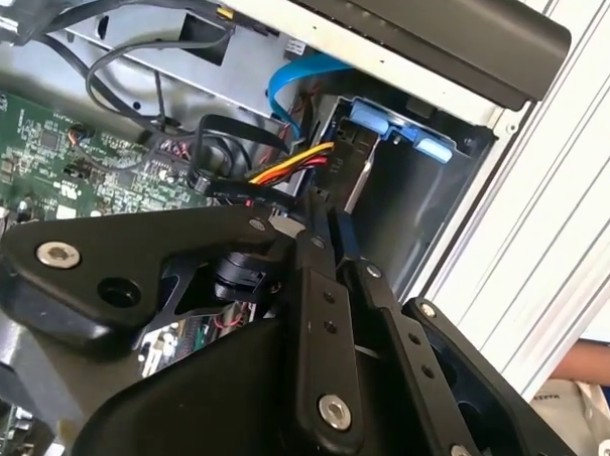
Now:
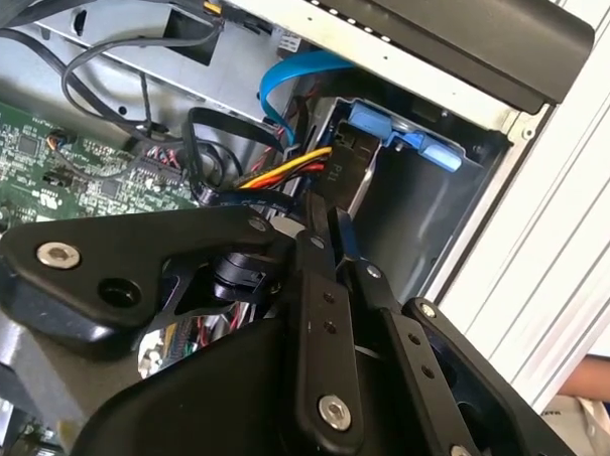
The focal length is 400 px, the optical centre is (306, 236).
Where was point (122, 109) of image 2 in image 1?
[136, 104]
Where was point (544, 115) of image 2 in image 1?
[526, 111]
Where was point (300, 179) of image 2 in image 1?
[306, 171]
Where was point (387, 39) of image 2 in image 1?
[382, 43]
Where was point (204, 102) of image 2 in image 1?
[214, 98]
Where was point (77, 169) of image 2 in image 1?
[95, 161]
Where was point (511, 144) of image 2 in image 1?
[496, 138]
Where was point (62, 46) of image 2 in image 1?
[82, 47]
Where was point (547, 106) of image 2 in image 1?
[529, 103]
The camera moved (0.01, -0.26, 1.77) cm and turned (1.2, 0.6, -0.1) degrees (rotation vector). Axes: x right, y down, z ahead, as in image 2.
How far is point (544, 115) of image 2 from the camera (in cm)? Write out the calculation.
In image 1: (526, 111)
Lens distortion: small
Corrected for the turn = (526, 111) rotated by (-1.2, -0.6, 0.1) degrees = (519, 121)
Disparity in x = 519 − 544 = -25 px
Pixels from centre = 519 − 306 = 213 px
Depth = (focal length × move right − pixels from centre × move ahead) / disparity = (400 × 0.01 − 213 × 1.77) / (-25) = (4 − 377.01) / (-25) = -373.01 / (-25) = 14.9 cm
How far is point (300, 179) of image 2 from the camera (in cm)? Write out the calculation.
In image 1: (306, 171)
Lens distortion: small
Corrected for the turn = (306, 171) rotated by (-1.2, -0.6, 0.1) degrees = (302, 180)
Disparity in x = 302 − 300 = 2 px, too small to triangulate
Estimated depth ≈ 17.6 cm
